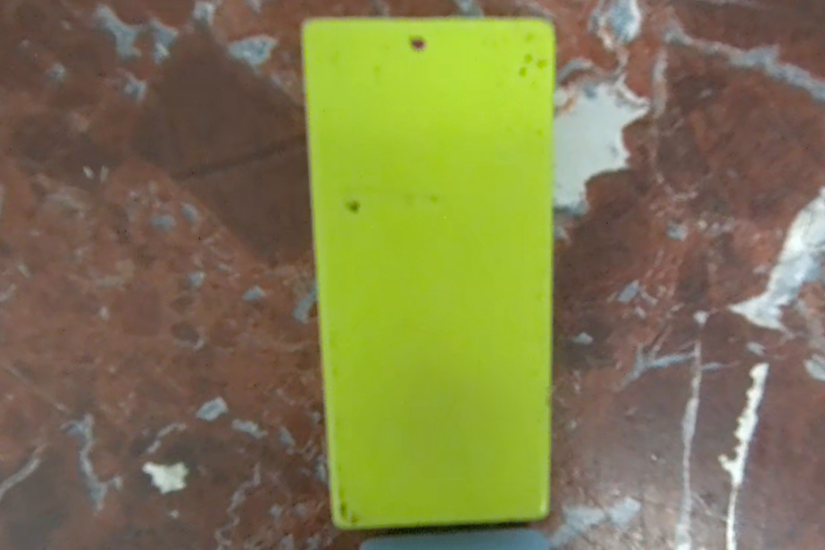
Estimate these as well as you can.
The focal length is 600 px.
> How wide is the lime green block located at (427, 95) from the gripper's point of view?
roughly 2.9 cm
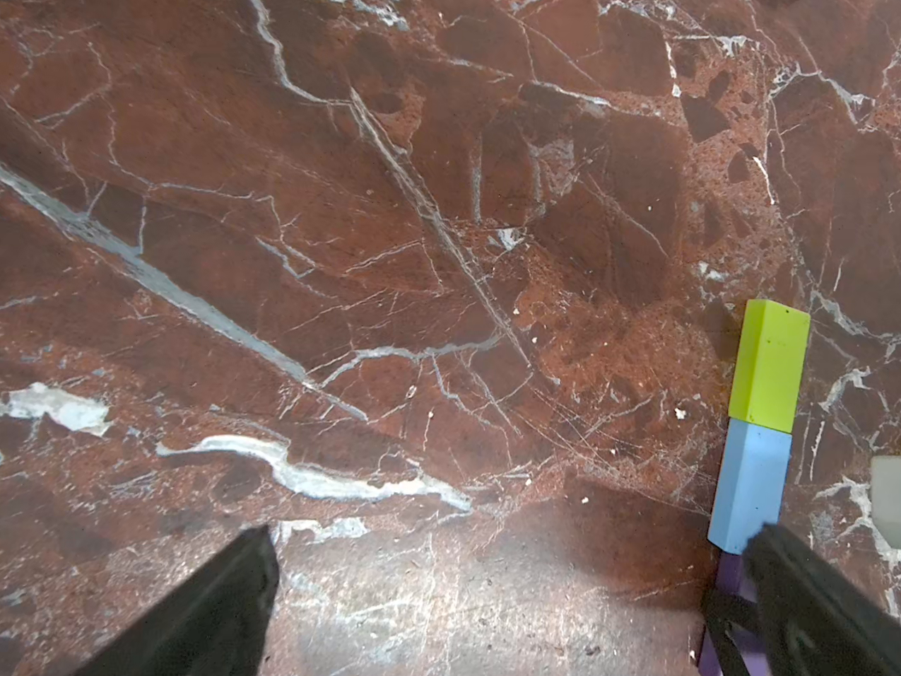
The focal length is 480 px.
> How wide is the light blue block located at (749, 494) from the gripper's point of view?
roughly 3.3 cm
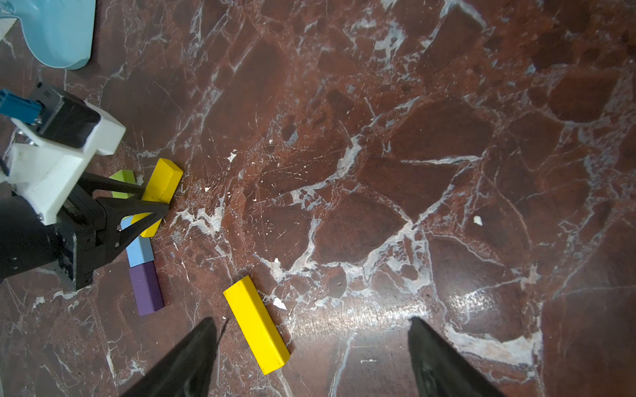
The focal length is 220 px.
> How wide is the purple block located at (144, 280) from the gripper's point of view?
roughly 3.3 cm
